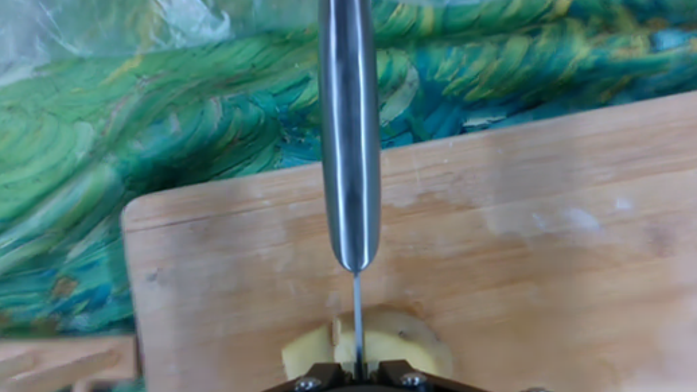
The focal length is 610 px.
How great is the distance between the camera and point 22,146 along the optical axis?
31.4cm

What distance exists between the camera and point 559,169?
280 millimetres

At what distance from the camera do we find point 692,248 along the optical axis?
0.272 metres

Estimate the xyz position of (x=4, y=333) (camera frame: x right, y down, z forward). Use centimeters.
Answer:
(-18.3, 7.4, 30.5)

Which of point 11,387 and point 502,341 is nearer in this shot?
point 11,387

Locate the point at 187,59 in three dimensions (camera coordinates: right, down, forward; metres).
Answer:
(-0.087, -0.075, 0.308)

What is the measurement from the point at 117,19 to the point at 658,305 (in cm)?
32.7

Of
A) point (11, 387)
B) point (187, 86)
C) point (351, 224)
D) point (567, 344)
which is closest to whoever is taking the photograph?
point (351, 224)

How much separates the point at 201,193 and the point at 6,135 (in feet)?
0.390

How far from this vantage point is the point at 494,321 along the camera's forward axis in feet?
0.905

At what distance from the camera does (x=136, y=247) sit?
0.291 m

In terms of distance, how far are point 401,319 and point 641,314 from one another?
0.414 feet

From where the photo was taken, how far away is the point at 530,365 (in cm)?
27.3

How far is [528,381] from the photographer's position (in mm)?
272

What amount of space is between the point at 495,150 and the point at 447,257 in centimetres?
6.2

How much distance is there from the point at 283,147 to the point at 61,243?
131mm

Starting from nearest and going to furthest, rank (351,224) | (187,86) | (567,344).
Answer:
(351,224)
(567,344)
(187,86)

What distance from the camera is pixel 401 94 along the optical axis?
0.290 meters

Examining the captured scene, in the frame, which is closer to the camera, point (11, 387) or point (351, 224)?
point (351, 224)

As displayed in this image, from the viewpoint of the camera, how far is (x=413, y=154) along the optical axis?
0.286 m

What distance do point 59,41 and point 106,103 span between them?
0.142ft

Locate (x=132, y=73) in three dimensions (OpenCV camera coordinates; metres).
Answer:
(-0.119, -0.068, 0.313)

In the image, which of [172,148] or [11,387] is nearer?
[11,387]
